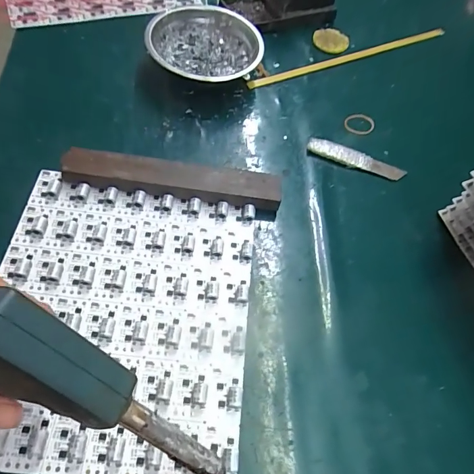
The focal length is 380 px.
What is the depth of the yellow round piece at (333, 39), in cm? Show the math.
Edge pixels: (312, 40), (349, 40)
Actual size ≈ 4.8 cm
Size in pixels = 349 - 312 = 37 px
Depth = focal length · actual size / size in pixels = 380 · 4.8 / 37 = 49.3 cm
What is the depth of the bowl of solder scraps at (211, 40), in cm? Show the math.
Edge pixels: (144, 44), (264, 44)
Actual size ≈ 13.7 cm
Size in pixels = 264 - 144 = 120 px
Depth = focal length · actual size / size in pixels = 380 · 13.7 / 120 = 43.4 cm
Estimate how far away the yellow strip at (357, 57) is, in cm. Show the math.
Edge pixels: (247, 86), (444, 31)
Actual size ≈ 25.9 cm
Size in pixels = √((444 - 247)² + (86 - 31)²) = 205 px
Depth = focal length · actual size / size in pixels = 380 · 25.9 / 205 = 48.0 cm
